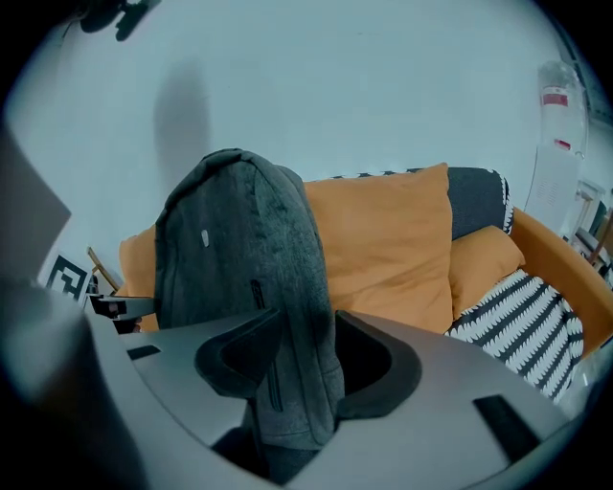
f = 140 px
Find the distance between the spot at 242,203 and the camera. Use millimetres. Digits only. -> 144
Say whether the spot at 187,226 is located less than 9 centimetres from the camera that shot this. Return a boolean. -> False
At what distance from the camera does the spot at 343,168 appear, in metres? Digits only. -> 0.328
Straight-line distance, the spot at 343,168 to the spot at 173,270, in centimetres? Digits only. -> 41.0
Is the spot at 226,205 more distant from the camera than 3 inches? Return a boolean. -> True
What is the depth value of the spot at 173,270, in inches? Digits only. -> 7.5
